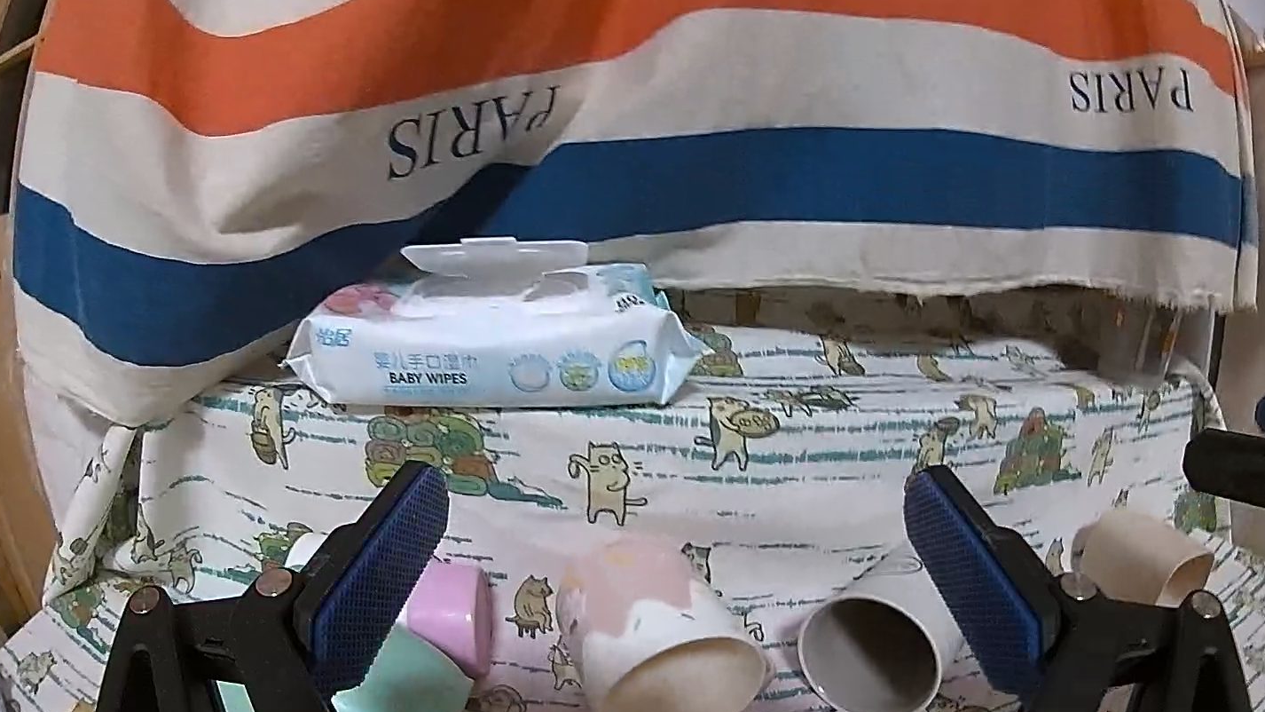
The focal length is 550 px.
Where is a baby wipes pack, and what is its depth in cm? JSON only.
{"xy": [497, 349], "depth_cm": 24.9}
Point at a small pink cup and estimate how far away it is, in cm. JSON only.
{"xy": [454, 612], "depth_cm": 22.5}
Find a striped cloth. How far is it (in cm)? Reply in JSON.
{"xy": [640, 8], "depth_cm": 31.9}
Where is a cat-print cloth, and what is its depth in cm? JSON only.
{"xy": [765, 426], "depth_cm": 28.8}
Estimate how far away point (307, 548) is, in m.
0.223
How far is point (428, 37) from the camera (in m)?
0.223
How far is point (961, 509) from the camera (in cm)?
8.7
